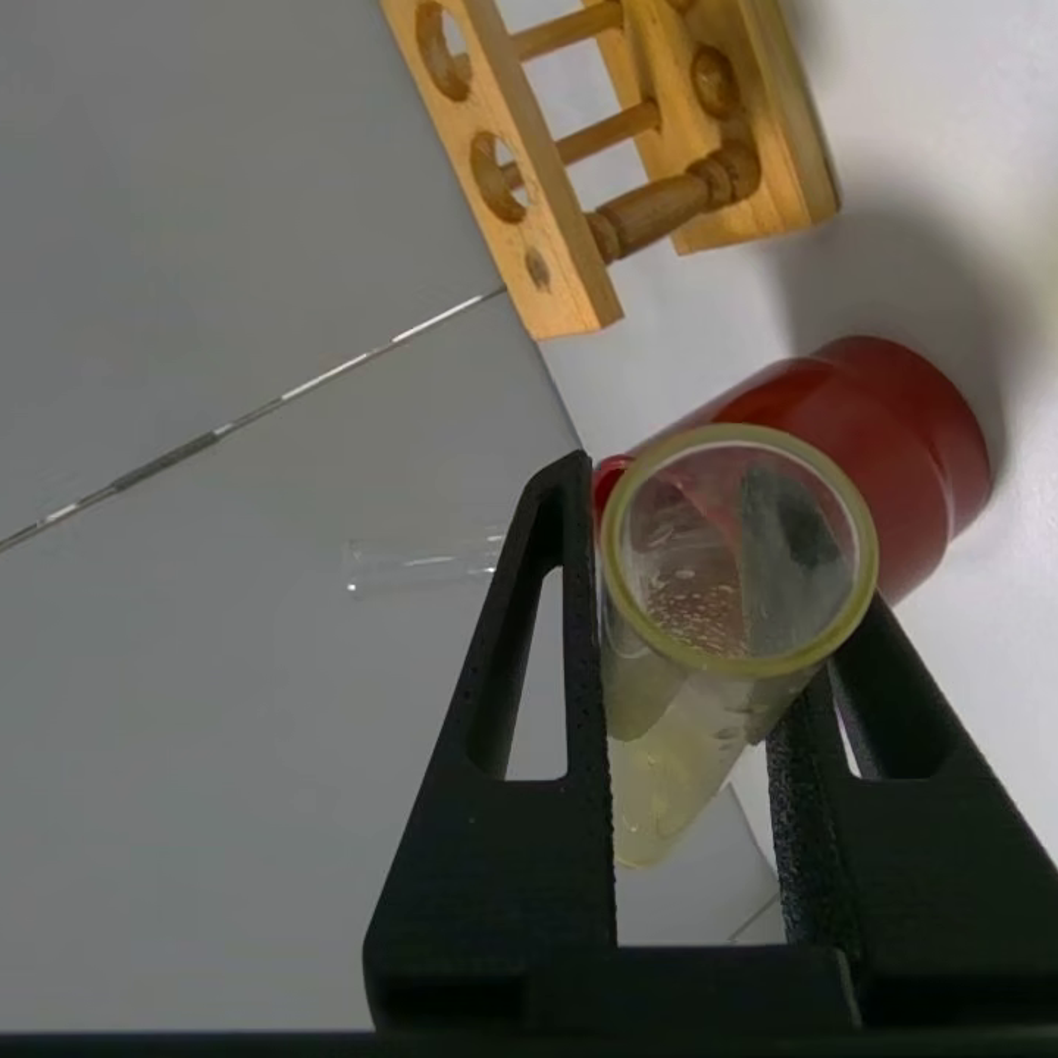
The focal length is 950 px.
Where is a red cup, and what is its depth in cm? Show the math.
Location: (858, 398)
Opposite edges: (743, 382), (973, 519)
Size in pixels = √((973 − 743)² + (519 − 382)²) = 268 px
Actual size ≈ 7.6 cm
Distance from the camera = focal length × actual size / size in pixels = 950 × 7.6 / 268 = 26.9 cm
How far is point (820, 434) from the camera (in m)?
0.25
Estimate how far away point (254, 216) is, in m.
0.40
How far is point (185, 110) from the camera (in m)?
0.38
